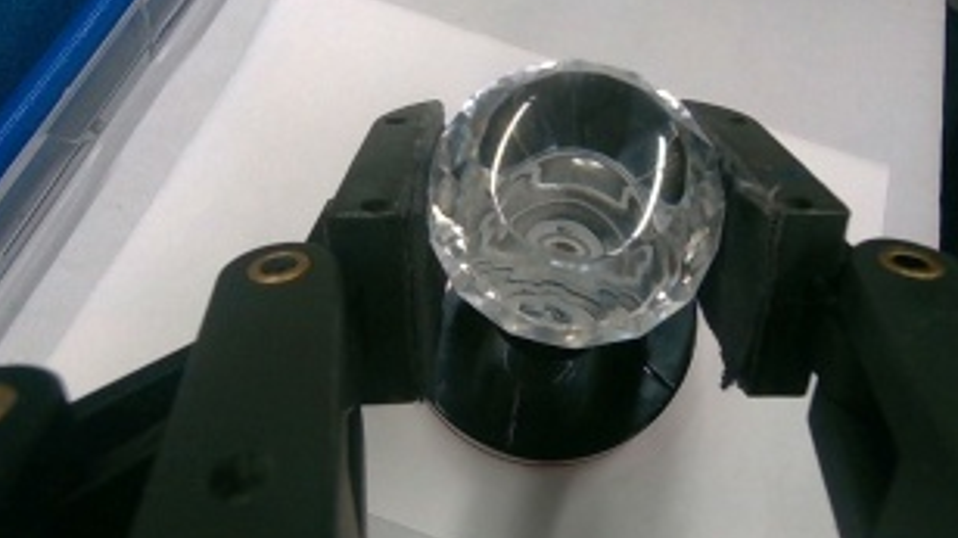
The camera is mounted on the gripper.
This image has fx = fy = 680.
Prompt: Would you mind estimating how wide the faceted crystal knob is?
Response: 3.8 cm.

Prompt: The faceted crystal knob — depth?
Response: 9.3 cm.

